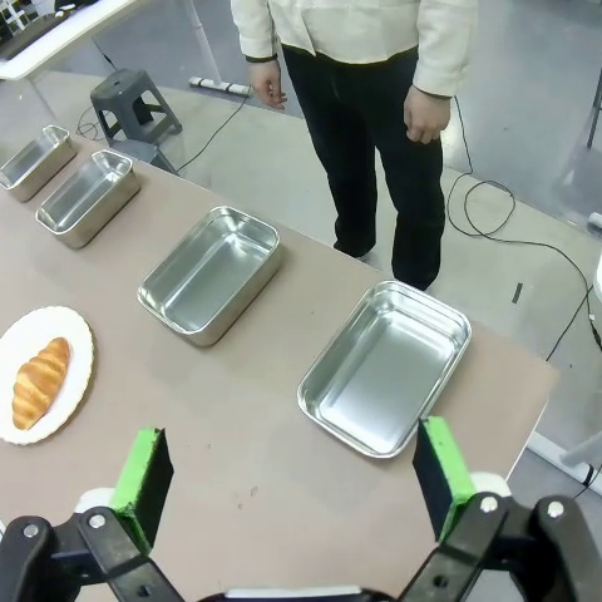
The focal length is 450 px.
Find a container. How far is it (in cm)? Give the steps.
Position in the image: (378, 376)
Opposite edges: (338, 437), (429, 297)
Size in the image = √((429 − 338)² + (437 − 297)²) = 167 px
Physical size ≈ 18.5 cm
Distance = focal length × physical size / size in the image = 450 × 18.5 / 167 = 49.9 cm
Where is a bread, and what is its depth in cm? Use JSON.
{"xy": [40, 376], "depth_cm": 56.9}
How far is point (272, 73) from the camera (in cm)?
95.4
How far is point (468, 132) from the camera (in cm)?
187.3
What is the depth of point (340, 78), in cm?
81.6
